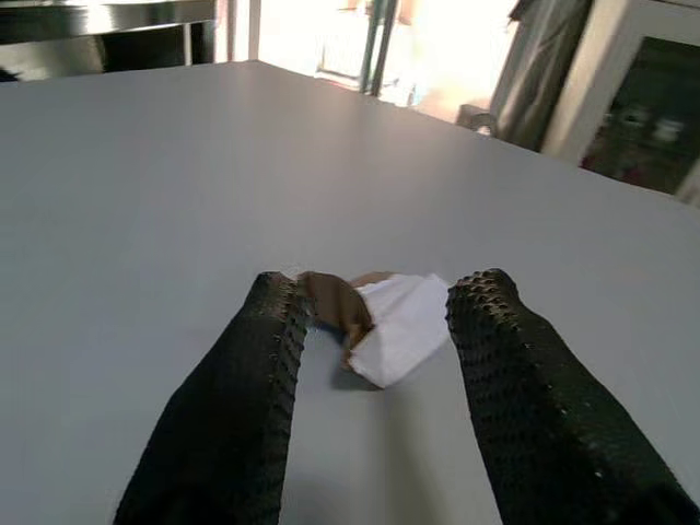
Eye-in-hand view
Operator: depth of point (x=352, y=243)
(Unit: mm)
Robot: 272 millimetres
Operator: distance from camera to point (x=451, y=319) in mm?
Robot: 105 millimetres
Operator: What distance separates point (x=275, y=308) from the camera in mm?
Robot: 79 millimetres
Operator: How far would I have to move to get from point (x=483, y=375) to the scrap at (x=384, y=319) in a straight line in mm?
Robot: 106 millimetres
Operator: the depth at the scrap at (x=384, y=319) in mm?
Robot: 189 millimetres
